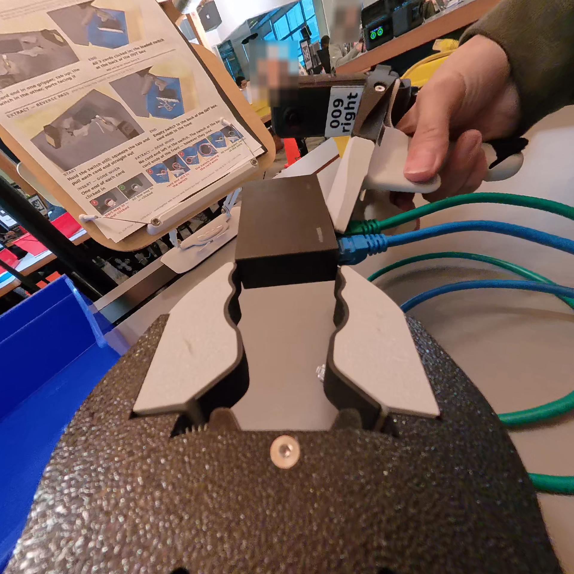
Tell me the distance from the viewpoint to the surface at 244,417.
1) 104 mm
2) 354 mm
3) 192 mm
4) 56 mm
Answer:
3
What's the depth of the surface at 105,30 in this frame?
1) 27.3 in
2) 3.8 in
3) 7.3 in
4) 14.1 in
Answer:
4
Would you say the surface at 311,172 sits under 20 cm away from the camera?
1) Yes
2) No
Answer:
2
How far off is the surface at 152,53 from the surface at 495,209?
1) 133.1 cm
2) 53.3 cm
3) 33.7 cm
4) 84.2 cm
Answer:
2
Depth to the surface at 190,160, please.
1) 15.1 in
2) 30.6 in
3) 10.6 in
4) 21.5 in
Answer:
1
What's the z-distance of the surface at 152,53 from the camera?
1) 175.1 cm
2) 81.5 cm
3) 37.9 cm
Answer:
3
